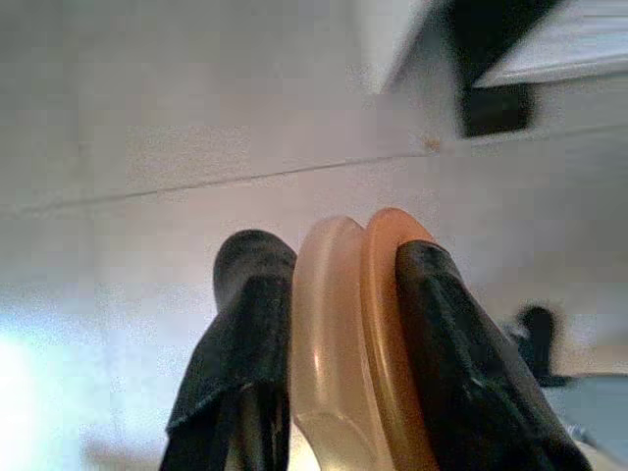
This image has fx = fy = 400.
viewer distance to point (397,152) = 26 inches
measured depth of point (180,259) = 25 inches
point (147,236) depth estimate = 25 inches
sensor-to-point (85,442) distance = 25 inches
greater camera distance (point (318,355), point (224,144)) = point (224,144)
point-to-point distance point (85,442)–point (224,144) = 21 inches
depth at point (58,350) = 25 inches
